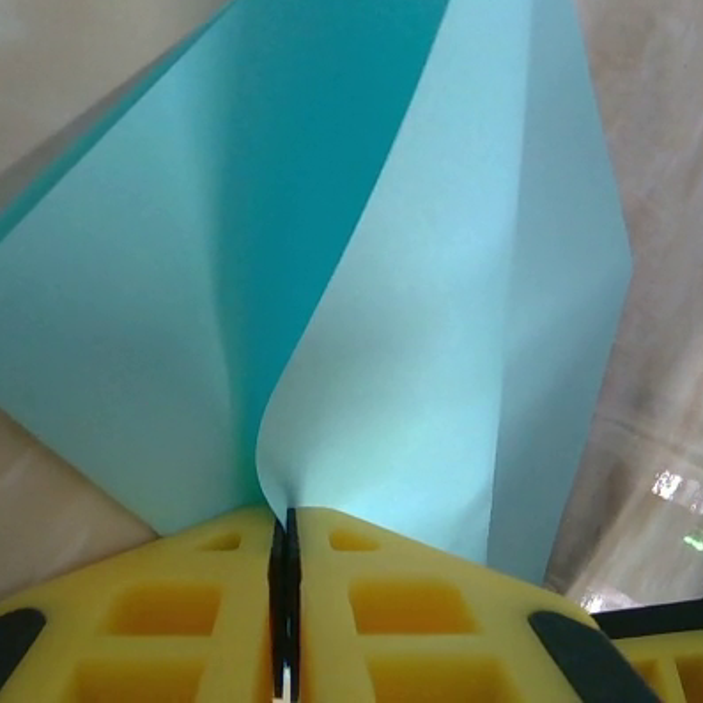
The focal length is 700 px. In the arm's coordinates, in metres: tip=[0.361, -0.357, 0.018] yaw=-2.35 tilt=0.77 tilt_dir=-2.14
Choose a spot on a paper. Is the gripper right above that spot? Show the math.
Paper: pixel (323, 273)
Going straight down, the gripper lands at: (278, 533)
Gap right in the picture ~ 0.003 m
Gap up in the picture ~ 0.037 m
Picture right, in the arm's axes = (cos(yaw), sin(yaw)) = (cos(-2.35), sin(-2.35)) = (-0.703, -0.711)
Picture up, in the arm's axes = (-sin(yaw), cos(yaw)) = (0.711, -0.703)
Move = gap right * picture right + gap up * picture up = 0.003 * (-0.703, -0.711) + 0.037 * (0.711, -0.703) = (0.024, -0.028) m
Target = tip + move = (0.361, -0.357) + (0.024, -0.028) = (0.385, -0.385) m
Distance to move = sqrt(0.024**2 + (-0.028)**2) = 0.037 m
Lined up (within 0.02 m)? 0.037 >= 0.02, so no
